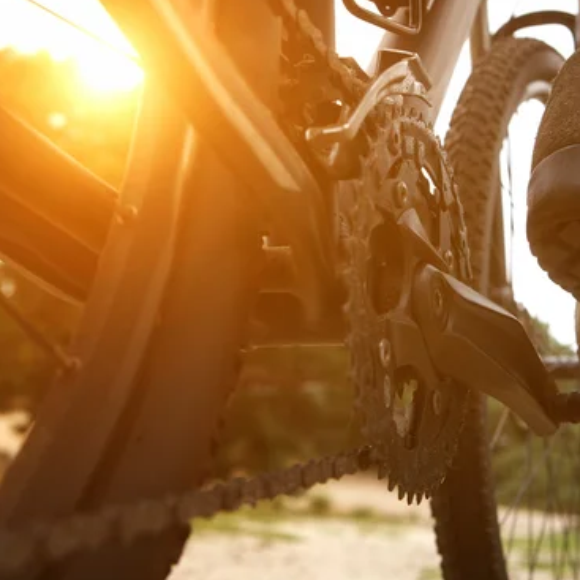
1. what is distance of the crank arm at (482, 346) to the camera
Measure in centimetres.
71.4cm.
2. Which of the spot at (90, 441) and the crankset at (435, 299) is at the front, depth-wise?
The spot at (90, 441).
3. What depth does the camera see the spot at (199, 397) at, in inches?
22.5in.
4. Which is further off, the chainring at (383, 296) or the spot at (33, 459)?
The chainring at (383, 296).
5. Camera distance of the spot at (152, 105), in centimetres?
60.1cm.
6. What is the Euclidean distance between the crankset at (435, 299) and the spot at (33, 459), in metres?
0.211m.
